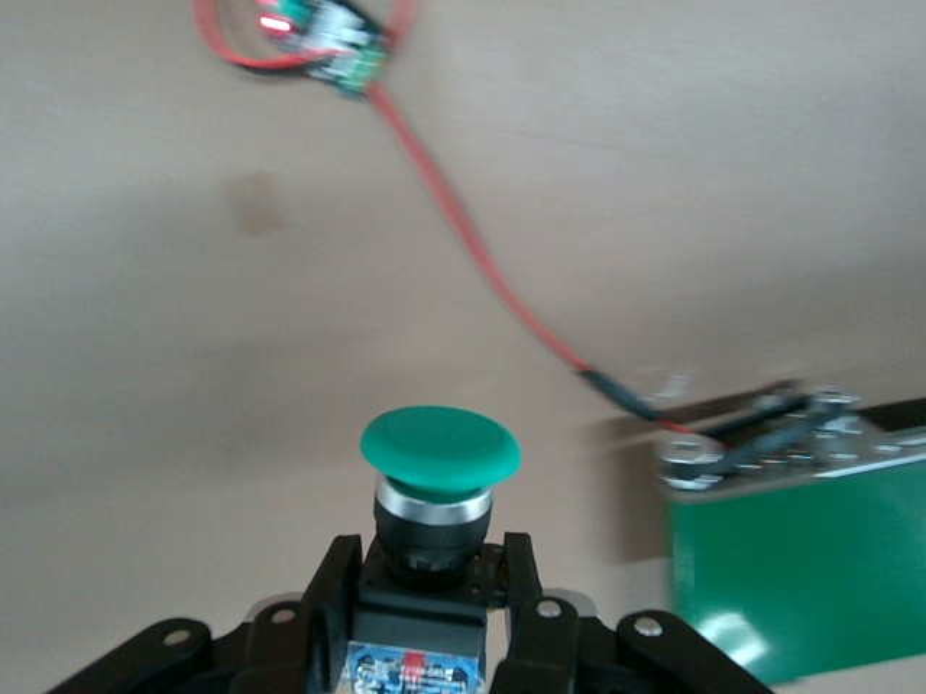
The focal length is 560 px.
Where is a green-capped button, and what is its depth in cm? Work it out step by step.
Pixel: (436, 448)
Opposite edges: (362, 450), (518, 450)
Apparent size = 518 - 362 = 156 px
Actual size ≈ 3.9 cm
Distance from the camera = focal length · actual size / apparent size = 560 · 3.9 / 156 = 14.0 cm
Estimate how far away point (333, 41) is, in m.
0.251
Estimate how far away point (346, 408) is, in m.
0.328
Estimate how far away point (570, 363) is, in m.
0.332
